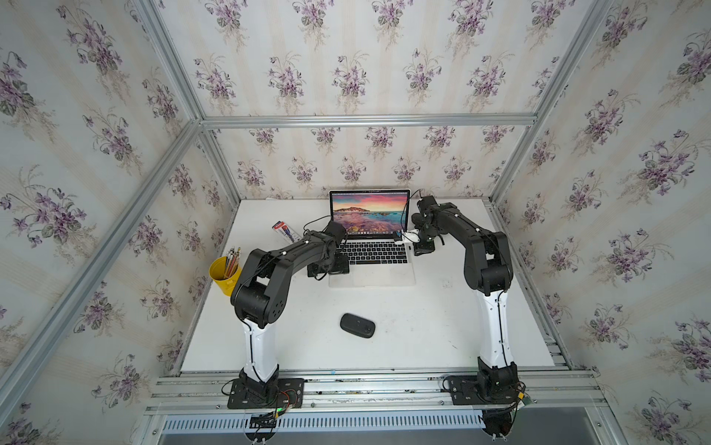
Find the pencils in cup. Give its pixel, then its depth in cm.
(232, 259), 84.0 cm
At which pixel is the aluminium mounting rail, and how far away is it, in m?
(169, 395), 0.753 m
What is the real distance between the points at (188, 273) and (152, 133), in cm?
46.5
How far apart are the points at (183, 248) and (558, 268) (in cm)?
126.9
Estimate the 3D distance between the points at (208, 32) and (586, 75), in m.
1.119
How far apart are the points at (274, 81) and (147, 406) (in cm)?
101.7
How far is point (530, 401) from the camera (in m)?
0.720
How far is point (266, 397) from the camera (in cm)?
65.6
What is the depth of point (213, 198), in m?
1.086
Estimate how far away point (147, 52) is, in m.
0.742
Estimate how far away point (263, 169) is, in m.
1.154
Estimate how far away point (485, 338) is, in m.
0.655
